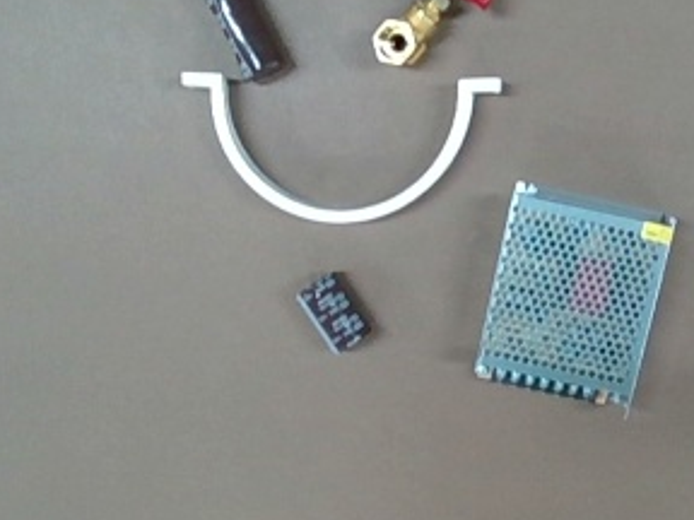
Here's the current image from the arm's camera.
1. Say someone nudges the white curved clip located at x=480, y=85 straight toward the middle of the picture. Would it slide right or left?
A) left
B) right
A)
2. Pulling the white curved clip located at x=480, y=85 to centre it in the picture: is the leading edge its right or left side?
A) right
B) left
B)
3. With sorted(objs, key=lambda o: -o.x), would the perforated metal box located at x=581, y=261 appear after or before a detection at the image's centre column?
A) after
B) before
B)
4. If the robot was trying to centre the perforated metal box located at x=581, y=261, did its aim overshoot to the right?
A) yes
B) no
B)
